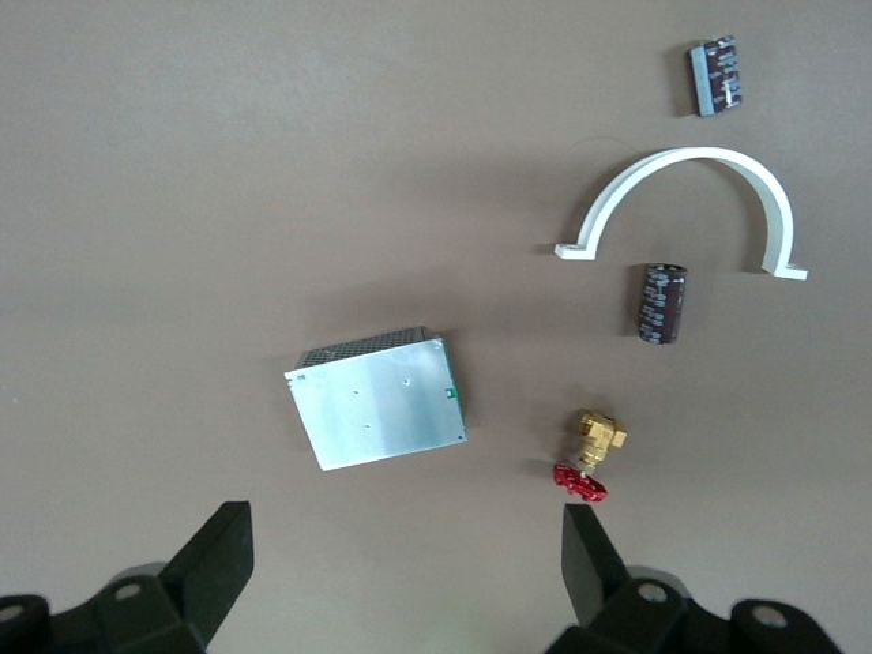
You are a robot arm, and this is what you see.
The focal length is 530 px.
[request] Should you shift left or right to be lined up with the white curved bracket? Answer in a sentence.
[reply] Relative to the end effector, the white curved bracket falls on the right.
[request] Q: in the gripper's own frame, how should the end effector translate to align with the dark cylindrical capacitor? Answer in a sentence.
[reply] For a straight-on approach to the dark cylindrical capacitor, shift the end effector 187 mm right and 83 mm up.
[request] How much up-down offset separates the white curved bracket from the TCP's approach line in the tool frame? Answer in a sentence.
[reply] The gripper-frame vertical offset from the gripper line to the white curved bracket comes out to 138 mm up.
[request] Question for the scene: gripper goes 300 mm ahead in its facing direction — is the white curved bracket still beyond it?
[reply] Nope.
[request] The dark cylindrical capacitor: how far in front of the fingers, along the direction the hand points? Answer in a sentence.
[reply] To be level with the dark cylindrical capacitor, the gripper must still advance 260 mm.
